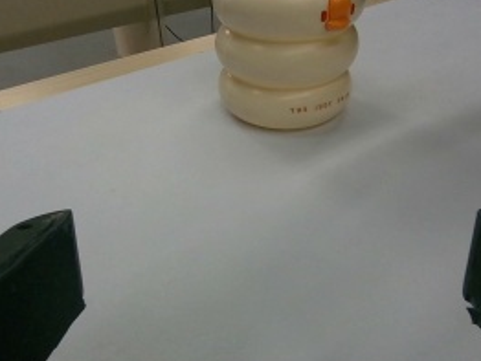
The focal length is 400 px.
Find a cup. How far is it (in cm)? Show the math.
Location: (285, 57)
Endpoints: (217, 52), (357, 52)
Size in pixels = 357 - 217 = 140 px
Physical size ≈ 9.8 cm
Distance = focal length × physical size / size in pixels = 400 × 9.8 / 140 = 28.0 cm
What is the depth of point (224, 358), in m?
0.168
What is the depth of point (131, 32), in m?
1.628
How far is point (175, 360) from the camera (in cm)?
16.8
